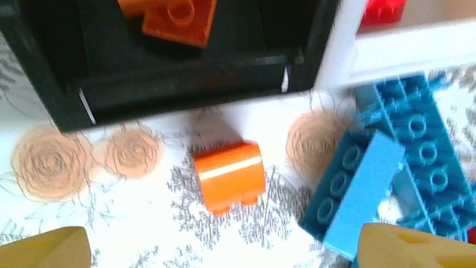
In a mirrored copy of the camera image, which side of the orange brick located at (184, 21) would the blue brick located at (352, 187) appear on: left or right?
left
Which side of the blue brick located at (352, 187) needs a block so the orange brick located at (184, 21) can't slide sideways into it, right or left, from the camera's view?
left
